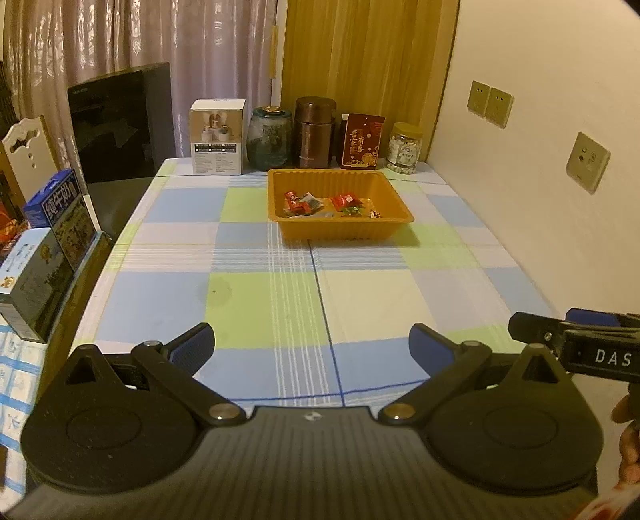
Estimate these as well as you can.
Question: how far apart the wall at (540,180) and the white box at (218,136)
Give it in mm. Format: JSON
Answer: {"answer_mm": 750}

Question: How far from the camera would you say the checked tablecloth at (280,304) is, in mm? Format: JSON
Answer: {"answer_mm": 443}

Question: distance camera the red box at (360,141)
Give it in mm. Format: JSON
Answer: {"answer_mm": 773}

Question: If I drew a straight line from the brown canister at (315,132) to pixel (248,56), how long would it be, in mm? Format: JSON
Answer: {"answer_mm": 971}

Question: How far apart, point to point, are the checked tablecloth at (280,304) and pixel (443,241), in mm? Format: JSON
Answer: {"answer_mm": 384}

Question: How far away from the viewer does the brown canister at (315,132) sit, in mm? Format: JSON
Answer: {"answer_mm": 735}

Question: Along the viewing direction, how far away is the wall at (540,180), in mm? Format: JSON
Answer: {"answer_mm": 481}

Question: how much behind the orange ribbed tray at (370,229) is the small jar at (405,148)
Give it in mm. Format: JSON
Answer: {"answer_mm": 243}

